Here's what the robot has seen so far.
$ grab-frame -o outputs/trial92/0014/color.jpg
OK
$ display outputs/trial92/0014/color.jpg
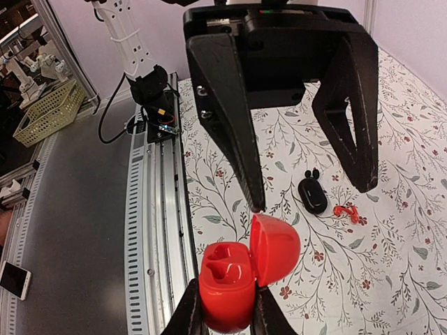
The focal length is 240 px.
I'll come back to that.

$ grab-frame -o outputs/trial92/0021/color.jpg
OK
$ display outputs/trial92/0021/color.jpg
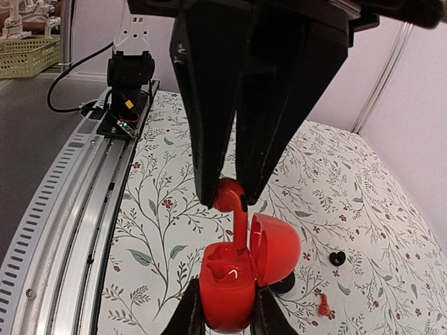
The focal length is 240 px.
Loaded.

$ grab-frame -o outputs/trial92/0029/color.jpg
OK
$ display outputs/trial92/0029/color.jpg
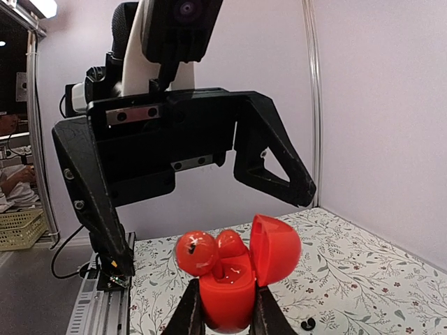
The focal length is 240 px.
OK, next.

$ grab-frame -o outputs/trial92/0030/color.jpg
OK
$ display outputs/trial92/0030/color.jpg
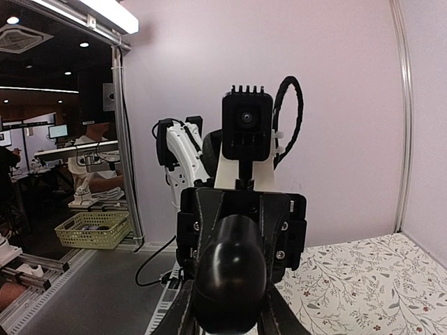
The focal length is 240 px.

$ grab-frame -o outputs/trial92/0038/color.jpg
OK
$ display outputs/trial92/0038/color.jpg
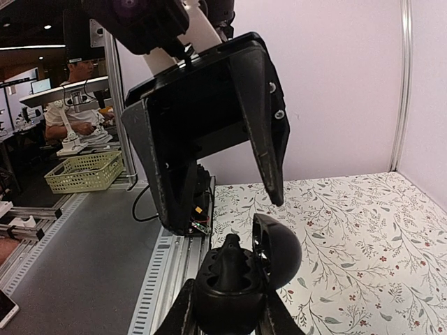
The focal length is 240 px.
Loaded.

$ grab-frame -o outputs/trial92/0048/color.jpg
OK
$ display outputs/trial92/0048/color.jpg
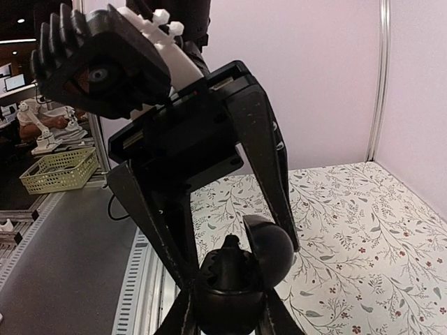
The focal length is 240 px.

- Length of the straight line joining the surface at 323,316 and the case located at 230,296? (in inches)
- 15 inches
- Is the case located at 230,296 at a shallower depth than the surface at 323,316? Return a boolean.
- True
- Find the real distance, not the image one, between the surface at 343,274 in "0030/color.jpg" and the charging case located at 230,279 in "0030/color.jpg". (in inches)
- 26 inches
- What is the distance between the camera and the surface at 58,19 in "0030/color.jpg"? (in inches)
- 15 inches
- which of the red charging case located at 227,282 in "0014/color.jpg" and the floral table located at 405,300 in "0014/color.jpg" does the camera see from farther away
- The floral table
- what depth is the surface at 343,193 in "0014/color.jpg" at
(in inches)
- 15 inches
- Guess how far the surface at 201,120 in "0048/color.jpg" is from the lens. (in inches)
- 5 inches
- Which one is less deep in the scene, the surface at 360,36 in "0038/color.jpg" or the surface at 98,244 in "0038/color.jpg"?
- The surface at 98,244 in "0038/color.jpg"
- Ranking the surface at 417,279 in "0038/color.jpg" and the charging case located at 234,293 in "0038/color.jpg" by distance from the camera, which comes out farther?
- The surface at 417,279 in "0038/color.jpg"
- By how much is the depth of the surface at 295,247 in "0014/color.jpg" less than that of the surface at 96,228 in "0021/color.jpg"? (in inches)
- 7 inches
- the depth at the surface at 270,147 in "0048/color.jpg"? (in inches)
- 4 inches
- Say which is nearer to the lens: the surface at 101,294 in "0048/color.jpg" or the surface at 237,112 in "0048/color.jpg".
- The surface at 237,112 in "0048/color.jpg"
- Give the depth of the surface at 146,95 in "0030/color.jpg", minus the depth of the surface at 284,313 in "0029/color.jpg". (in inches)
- 14 inches
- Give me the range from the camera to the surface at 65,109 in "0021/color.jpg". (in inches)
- 17 inches
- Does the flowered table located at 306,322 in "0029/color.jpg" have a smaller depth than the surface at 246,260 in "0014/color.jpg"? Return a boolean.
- False
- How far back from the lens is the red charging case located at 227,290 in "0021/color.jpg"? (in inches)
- 3 inches
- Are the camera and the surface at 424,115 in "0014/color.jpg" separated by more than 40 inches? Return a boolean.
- False
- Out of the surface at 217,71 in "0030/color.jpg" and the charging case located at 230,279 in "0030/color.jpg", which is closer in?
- The charging case located at 230,279 in "0030/color.jpg"
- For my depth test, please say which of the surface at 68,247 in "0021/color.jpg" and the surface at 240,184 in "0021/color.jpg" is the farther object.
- The surface at 68,247 in "0021/color.jpg"
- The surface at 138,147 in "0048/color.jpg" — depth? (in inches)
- 5 inches
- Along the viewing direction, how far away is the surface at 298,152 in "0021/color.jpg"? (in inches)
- 21 inches
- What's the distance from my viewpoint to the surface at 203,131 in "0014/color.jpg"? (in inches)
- 21 inches
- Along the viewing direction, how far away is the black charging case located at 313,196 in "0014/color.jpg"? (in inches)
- 14 inches
